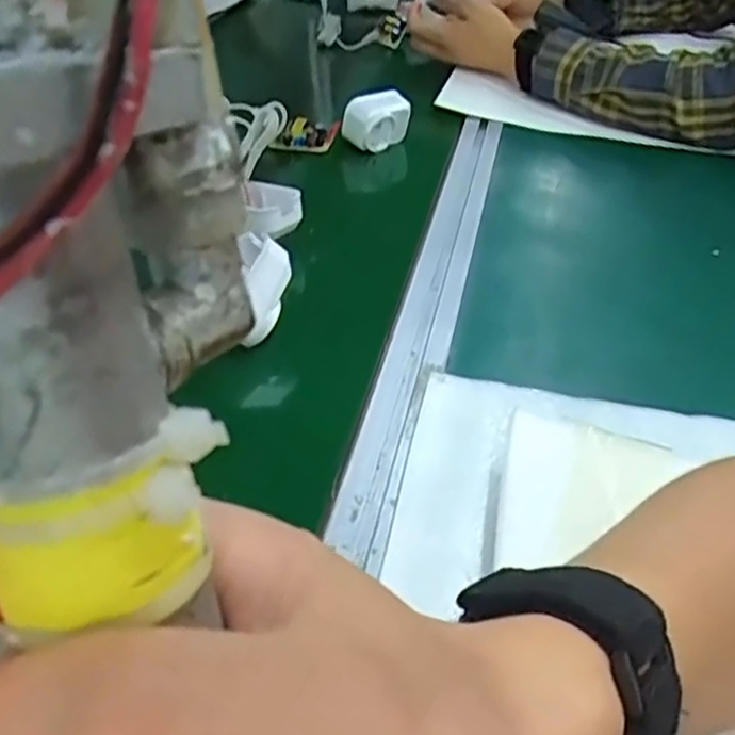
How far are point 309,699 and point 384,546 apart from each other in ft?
0.96

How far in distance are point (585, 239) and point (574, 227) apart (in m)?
0.02

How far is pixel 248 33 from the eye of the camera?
161.3cm

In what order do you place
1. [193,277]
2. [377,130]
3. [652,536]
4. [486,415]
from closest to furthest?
[193,277]
[652,536]
[486,415]
[377,130]

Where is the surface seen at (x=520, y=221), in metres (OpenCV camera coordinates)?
(0.131, -0.126, 0.656)

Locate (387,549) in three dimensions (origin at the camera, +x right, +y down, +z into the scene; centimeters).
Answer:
(1.0, 8.9, 37.6)

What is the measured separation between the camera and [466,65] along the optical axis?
91.9cm

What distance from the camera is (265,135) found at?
27.19 inches

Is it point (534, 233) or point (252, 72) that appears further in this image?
point (252, 72)

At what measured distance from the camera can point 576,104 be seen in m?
0.83

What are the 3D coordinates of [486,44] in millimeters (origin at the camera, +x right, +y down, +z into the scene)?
(142, -387, 914)

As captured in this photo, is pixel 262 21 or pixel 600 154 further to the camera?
pixel 262 21

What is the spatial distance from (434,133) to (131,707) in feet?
3.35

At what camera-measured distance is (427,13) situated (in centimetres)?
92.0

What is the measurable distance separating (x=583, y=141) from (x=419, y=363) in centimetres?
43.8

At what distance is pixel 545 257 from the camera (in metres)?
0.62

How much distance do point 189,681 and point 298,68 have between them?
1.70 m

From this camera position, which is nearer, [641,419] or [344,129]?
[641,419]

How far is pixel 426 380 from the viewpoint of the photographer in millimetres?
475

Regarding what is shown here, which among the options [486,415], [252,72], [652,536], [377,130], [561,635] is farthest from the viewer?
[252,72]

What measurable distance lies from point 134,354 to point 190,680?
36 millimetres

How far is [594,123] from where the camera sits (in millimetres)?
825

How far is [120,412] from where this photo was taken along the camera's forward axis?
8.4cm
